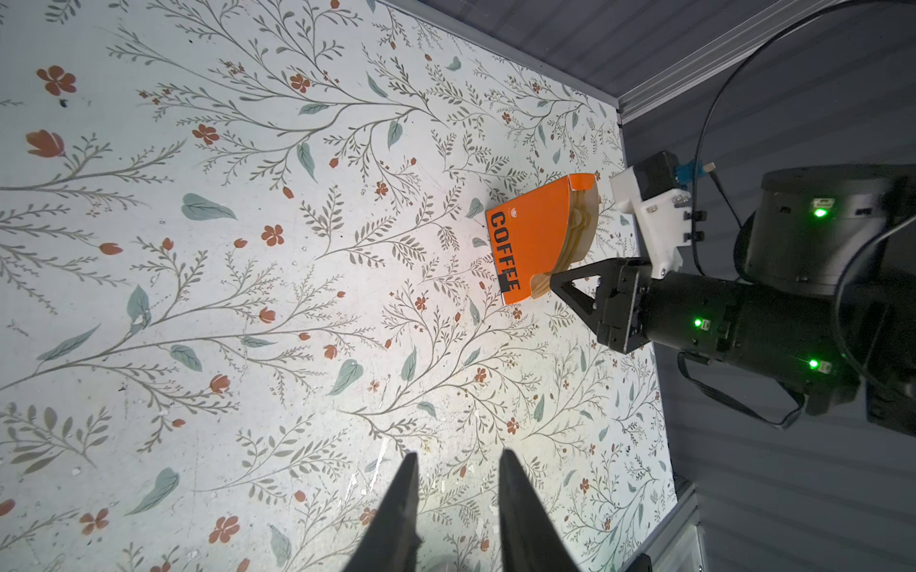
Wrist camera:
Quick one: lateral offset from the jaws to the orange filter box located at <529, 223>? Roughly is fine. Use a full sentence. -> The left/right displacement of the orange filter box located at <529, 223> relative to the tool tip is 3 inches to the right.
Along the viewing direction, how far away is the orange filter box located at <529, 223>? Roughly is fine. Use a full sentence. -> The camera sees the orange filter box located at <529, 223> at a depth of 14 inches.
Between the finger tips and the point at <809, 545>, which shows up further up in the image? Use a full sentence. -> In the image, the finger tips appear further up.
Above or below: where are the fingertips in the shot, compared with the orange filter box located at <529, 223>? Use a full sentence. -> In the shot, the fingertips are below the orange filter box located at <529, 223>.
